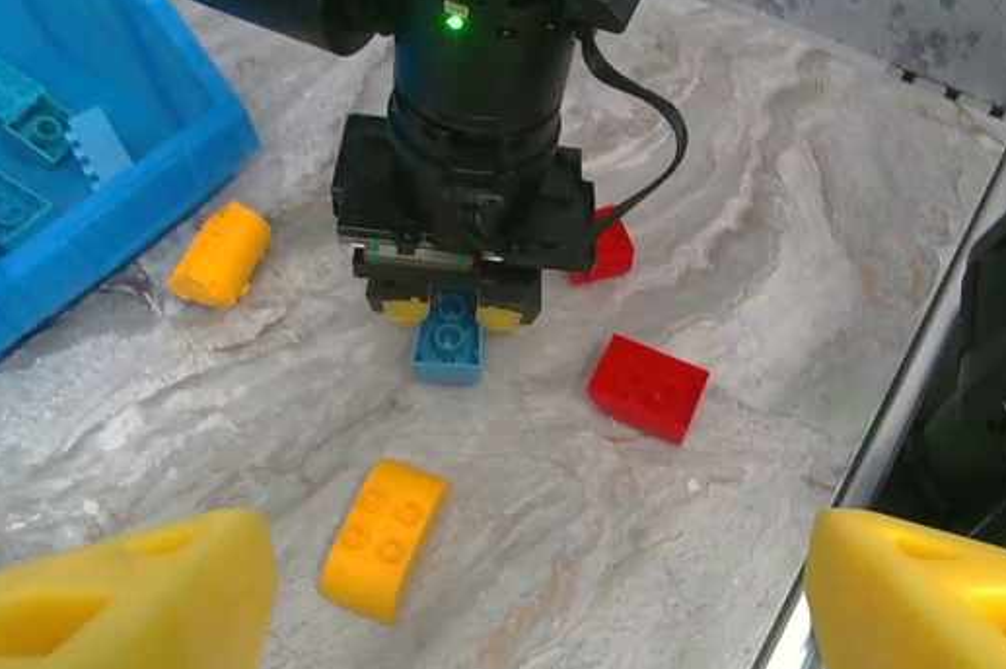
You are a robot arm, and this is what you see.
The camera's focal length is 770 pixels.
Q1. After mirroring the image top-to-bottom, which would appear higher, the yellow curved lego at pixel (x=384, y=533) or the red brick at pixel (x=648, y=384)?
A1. the yellow curved lego

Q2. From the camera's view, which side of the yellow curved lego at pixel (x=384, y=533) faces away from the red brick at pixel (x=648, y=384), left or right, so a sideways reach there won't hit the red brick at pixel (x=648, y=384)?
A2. left

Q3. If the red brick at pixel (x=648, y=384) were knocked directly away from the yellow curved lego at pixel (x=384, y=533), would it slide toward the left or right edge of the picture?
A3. right

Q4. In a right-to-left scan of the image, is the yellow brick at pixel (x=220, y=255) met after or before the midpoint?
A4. after

